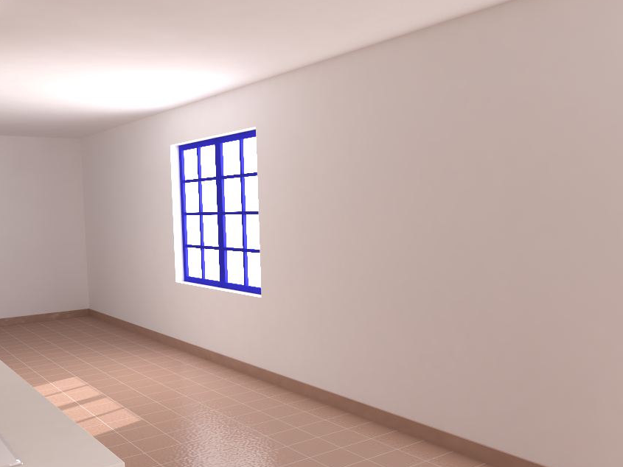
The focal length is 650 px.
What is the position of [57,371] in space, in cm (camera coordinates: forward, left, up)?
(609, 235, -128)

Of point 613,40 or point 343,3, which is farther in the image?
point 343,3

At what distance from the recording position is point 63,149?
9.14 meters

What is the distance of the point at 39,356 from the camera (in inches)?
266

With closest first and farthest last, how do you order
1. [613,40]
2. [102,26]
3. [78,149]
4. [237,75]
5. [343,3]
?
[613,40], [343,3], [102,26], [237,75], [78,149]

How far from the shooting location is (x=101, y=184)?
8668mm

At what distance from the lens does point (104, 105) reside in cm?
644

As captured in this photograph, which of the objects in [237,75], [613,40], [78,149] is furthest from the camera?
[78,149]

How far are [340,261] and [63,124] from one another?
184 inches

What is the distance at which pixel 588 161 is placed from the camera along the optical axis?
306cm

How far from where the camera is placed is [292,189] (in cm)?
508

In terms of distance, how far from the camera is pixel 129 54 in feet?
14.4

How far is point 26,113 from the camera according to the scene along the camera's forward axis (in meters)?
6.80

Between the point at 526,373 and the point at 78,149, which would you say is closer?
the point at 526,373

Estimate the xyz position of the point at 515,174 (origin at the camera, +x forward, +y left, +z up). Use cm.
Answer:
(340, -107, 31)

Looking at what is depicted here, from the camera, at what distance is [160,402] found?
500 cm

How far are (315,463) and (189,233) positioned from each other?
3789 millimetres

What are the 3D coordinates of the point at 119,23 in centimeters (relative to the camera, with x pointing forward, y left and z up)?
(364, 105, 115)

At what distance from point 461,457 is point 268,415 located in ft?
4.78

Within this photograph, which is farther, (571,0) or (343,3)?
(343,3)

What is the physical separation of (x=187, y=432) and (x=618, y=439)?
2622 mm

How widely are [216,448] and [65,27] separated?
8.54 feet

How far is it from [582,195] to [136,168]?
224 inches
